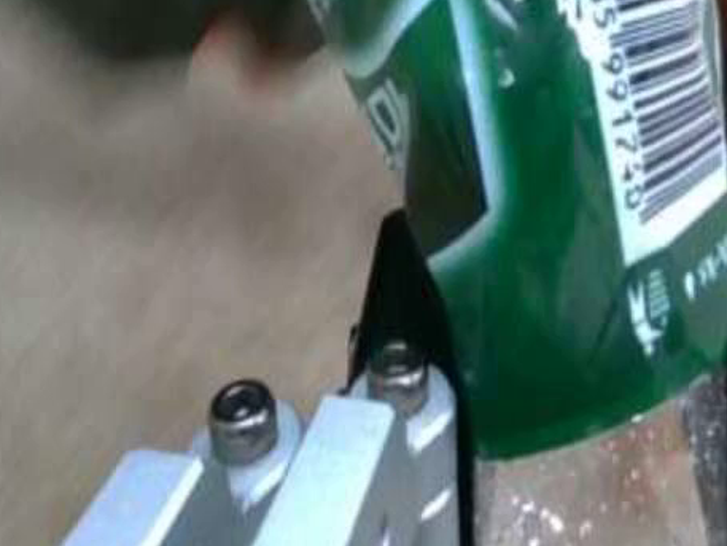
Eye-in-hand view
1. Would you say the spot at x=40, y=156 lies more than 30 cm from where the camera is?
yes
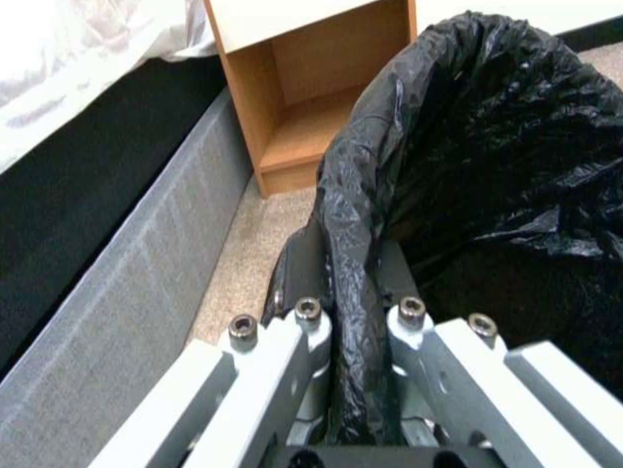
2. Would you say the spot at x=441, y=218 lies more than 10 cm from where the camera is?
yes
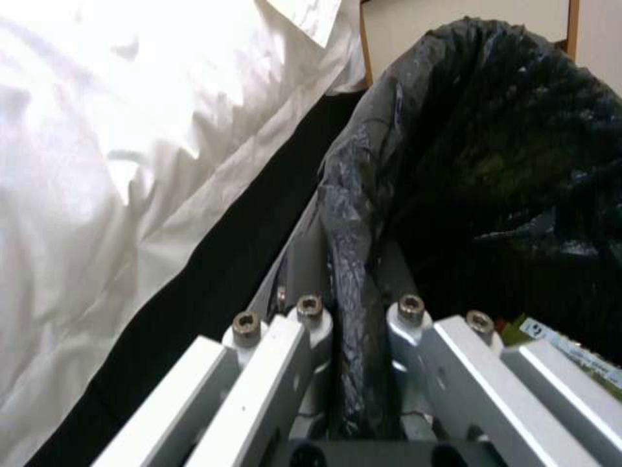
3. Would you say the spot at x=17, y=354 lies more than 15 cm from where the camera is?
yes
